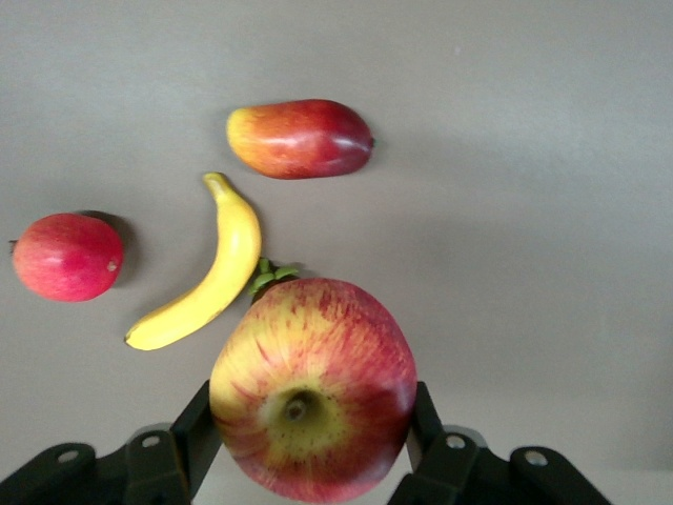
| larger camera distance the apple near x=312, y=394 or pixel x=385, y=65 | pixel x=385, y=65 |
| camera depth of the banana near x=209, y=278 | 37.6 cm |
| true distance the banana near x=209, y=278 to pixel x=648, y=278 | 47.1 cm |
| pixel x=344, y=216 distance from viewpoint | 40.2 cm |
